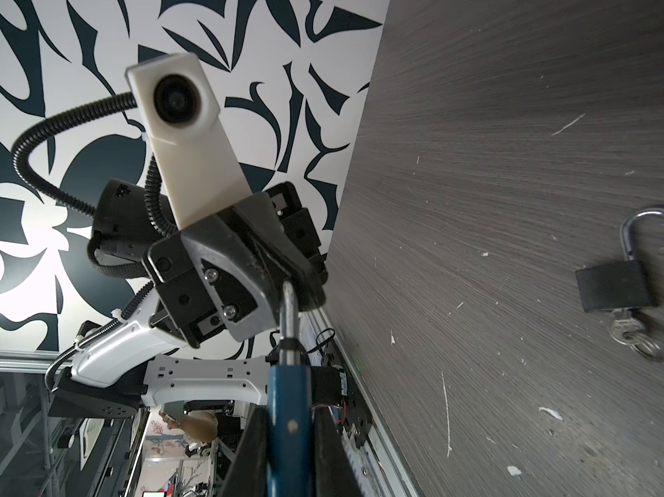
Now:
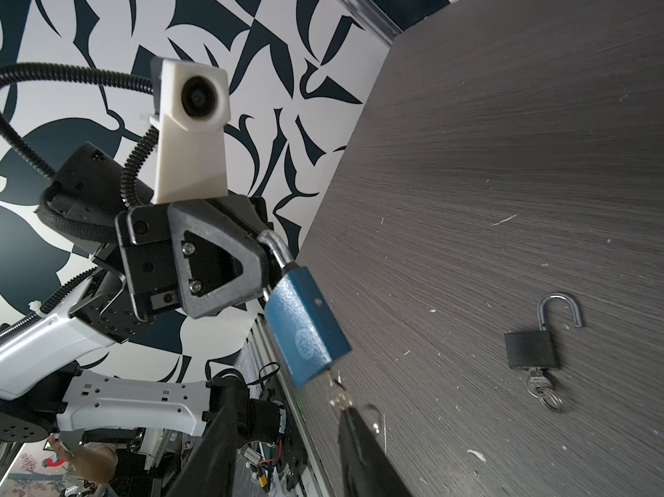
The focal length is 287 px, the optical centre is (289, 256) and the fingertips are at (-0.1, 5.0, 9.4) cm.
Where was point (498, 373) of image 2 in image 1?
[572, 318]
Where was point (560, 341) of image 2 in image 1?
[656, 271]
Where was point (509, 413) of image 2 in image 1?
[588, 364]
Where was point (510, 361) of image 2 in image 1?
[585, 303]
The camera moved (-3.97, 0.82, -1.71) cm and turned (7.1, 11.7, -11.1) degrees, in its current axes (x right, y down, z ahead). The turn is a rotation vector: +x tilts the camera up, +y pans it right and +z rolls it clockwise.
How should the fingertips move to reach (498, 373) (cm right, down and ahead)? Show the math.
In image 1: (572, 318)
Lens distortion: small
With the camera's turn undone = (572, 318) rotated by (-7.1, -11.7, 11.1) degrees = (466, 387)
Disparity in x = 466 - 498 = -32 px
Pixels from centre = 466 - 289 = 177 px
Depth = (focal length * move right - pixels from centre * move ahead) / disparity = (287 * (-3.97) - 177 * (-1.71)) / (-32) = (-1139.39 - (-302.67)) / (-32) = -836.72 / (-32) = 26.1 cm
Right of the camera: about 19.1 cm
Down from the camera: about 10.0 cm
Offset = (right, down, depth) - fingertips = (19.1, 10.0, 26.1) - (-0.1, 5.0, 9.4) = (19.2, 5.0, 16.7) cm
If I closed now, would that point be between the fingertips? no
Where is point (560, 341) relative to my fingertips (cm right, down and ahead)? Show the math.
In image 1: (656, 271)
Lens distortion: small
With the camera's turn undone = (656, 271) rotated by (-7.1, -11.7, 11.1) degrees = (528, 354)
Disparity in x = 528 - 560 = -32 px
Pixels from centre = 528 - 289 = 239 px
Depth = (focal length * move right - pixels from centre * move ahead) / disparity = (287 * (-3.97) - 239 * (-1.71)) / (-32) = (-1139.39 - (-408.69)) / (-32) = -730.7 / (-32) = 22.8 cm
Right of the camera: about 21.7 cm
Down from the camera: about 6.3 cm
Offset = (right, down, depth) - fingertips = (21.7, 6.3, 22.8) - (-0.1, 5.0, 9.4) = (21.8, 1.3, 13.4) cm
If I closed now, would that point be between the fingertips? no
